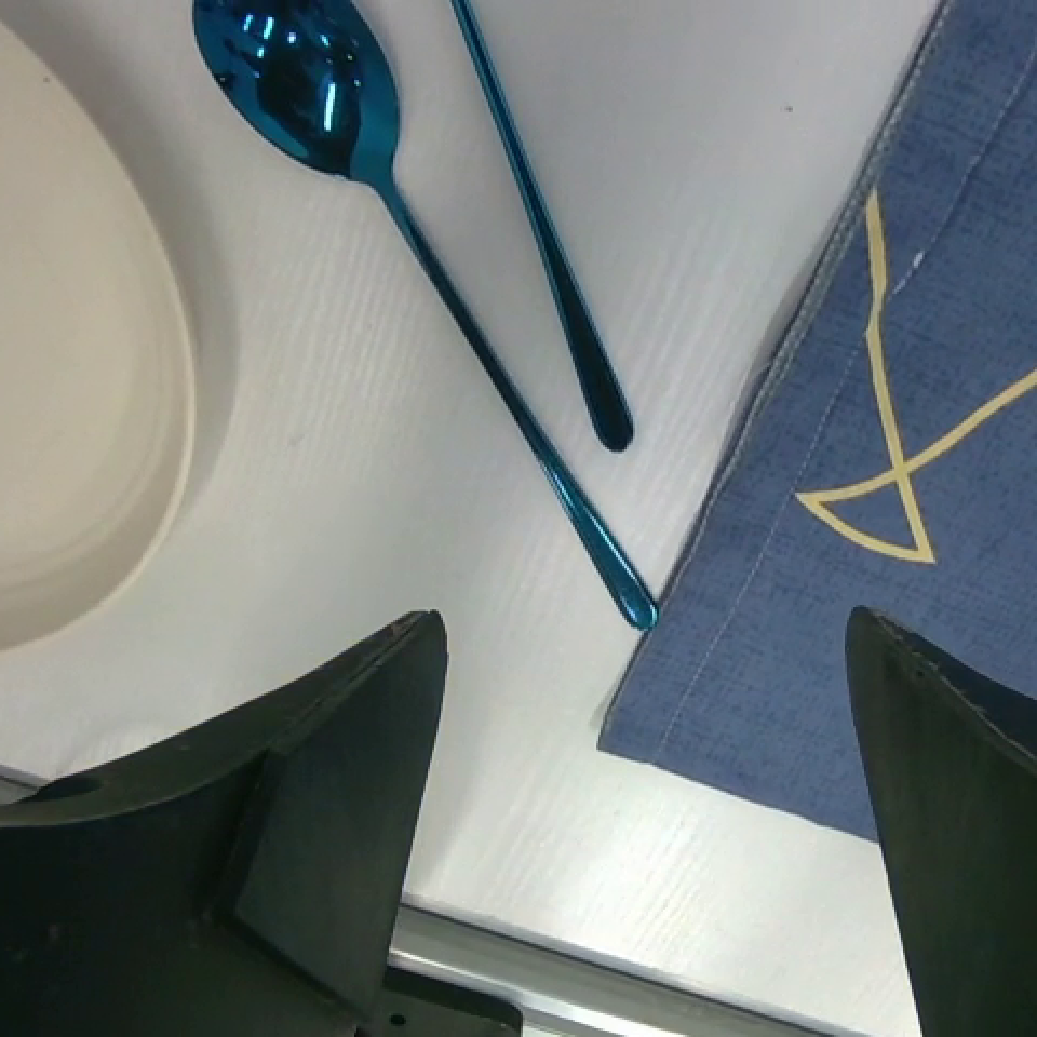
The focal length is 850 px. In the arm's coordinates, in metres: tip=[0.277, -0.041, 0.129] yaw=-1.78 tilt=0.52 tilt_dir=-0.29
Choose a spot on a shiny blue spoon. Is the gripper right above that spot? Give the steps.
Shiny blue spoon: at (303, 65)
Spot straight below the gripper: (628, 455)
Offset right in the picture ≈ -0.076 m
Offset up in the picture ≈ 0.103 m
Picture right, in the arm's axes = (cos(yaw), sin(yaw)) = (cos(-1.78), sin(-1.78)) = (-0.208, -0.978)
Picture up, in the arm's axes = (-sin(yaw), cos(yaw)) = (0.978, -0.208)
Move = offset right × picture right + offset up × picture up = -0.076 × (-0.208, -0.978) + 0.103 × (0.978, -0.208) = (0.117, 0.053) m
Goal = tip + move = (0.277, -0.041) + (0.117, 0.053) = (0.394, 0.012) m
Distance to move = √(0.117² + 0.053²) = 0.128 m
Lined up (within 0.02 m)? 0.128 ≥ 0.02, so no
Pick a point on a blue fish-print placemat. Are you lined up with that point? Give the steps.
Blue fish-print placemat: at (1031, 441)
Spot straight below the gripper: (628, 455)
Offset right in the picture ≈ 0.121 m
Offset up in the picture ≈ 0.004 m
Picture right, in the arm's axes = (cos(yaw), sin(yaw)) = (cos(-1.78), sin(-1.78)) = (-0.208, -0.978)
Picture up, in the arm's axes = (-sin(yaw), cos(yaw)) = (0.978, -0.208)
Move = offset right × picture right + offset up × picture up = 0.121 × (-0.208, -0.978) + 0.004 × (0.978, -0.208) = (-0.021, -0.119) m
Goal = tip + move = (0.277, -0.041) + (-0.021, -0.119) = (0.256, -0.160) m
Distance to move = √((-0.021)² + (-0.119)²) = 0.121 m
Lined up (within 0.02 m)? 0.121 ≥ 0.02, so no
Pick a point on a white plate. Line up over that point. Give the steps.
White plate: at (61, 329)
Spot straight below the gripper: (628, 455)
Offset right in the picture ≈ -0.162 m
Offset up in the picture ≈ 0.040 m
Picture right, in the arm's axes = (cos(yaw), sin(yaw)) = (cos(-1.78), sin(-1.78)) = (-0.208, -0.978)
Picture up, in the arm's axes = (-sin(yaw), cos(yaw)) = (0.978, -0.208)
Move = offset right × picture right + offset up × picture up = -0.162 × (-0.208, -0.978) + 0.040 × (0.978, -0.208) = (0.073, 0.150) m
Goal = tip + move = (0.277, -0.041) + (0.073, 0.150) = (0.350, 0.109) m
Distance to move = √(0.073² + 0.150²) = 0.167 m
Lined up before moving (within 0.02 m)? 0.167 ≥ 0.02, so no
